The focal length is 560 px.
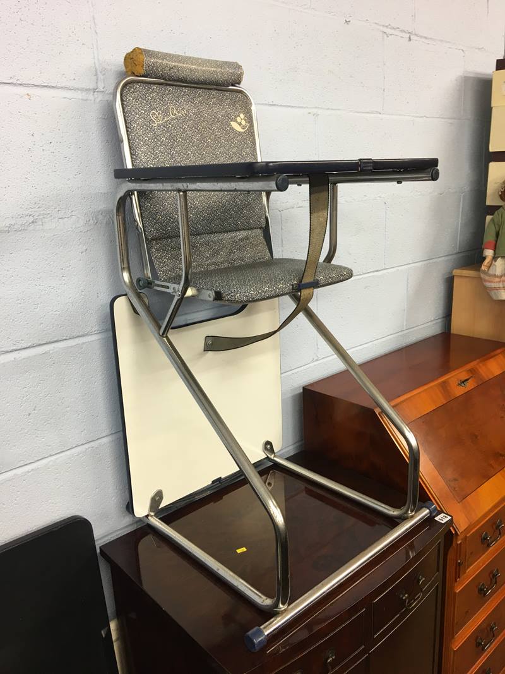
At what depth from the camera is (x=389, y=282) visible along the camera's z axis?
1.75m

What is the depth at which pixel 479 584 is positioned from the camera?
53.5 inches

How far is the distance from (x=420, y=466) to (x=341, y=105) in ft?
3.13

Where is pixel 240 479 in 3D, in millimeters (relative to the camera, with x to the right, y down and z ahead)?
(-29, 351, 1380)

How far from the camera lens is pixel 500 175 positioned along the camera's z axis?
179 cm

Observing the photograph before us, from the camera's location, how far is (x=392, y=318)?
1795mm

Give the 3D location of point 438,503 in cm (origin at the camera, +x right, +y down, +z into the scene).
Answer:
(41, 37, 123)

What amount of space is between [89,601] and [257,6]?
1338mm

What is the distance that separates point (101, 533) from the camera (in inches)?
47.1

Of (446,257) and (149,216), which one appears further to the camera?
(446,257)

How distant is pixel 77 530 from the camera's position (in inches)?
43.7

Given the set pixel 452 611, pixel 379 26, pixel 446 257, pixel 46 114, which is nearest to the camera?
pixel 46 114

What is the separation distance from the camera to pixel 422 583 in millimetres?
1154

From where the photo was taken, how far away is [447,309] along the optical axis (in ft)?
6.61

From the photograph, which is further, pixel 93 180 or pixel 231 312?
pixel 231 312

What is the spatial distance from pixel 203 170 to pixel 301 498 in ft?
2.66

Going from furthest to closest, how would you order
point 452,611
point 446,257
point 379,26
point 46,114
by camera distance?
point 446,257
point 379,26
point 452,611
point 46,114

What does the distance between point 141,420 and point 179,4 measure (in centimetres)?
85

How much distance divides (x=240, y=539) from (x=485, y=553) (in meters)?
0.63

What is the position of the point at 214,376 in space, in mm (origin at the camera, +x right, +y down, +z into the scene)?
(-87, 89, 1275)

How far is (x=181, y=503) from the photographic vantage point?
4.14 feet

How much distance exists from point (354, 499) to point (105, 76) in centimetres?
102

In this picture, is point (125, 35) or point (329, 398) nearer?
point (125, 35)
